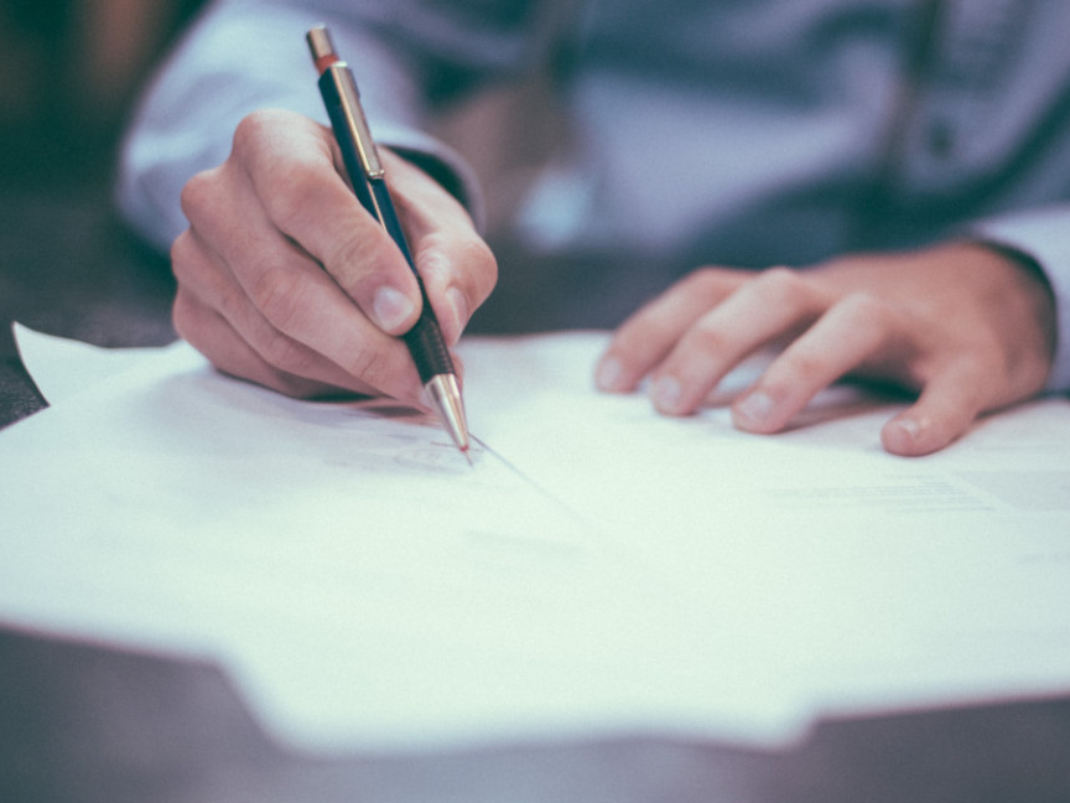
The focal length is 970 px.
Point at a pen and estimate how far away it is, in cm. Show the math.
Location: (385, 216)
Endpoints: (317, 25), (466, 454)
Size in pixels = √((466 − 317)² + (454 − 25)²) = 454 px
Real size ≈ 13.0 cm
Depth = focal length × real size ÷ size in pixels = 970 × 13.0 ÷ 454 = 27.8 cm
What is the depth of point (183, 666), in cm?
16.8
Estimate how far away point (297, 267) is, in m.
0.268
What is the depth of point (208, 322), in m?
0.297
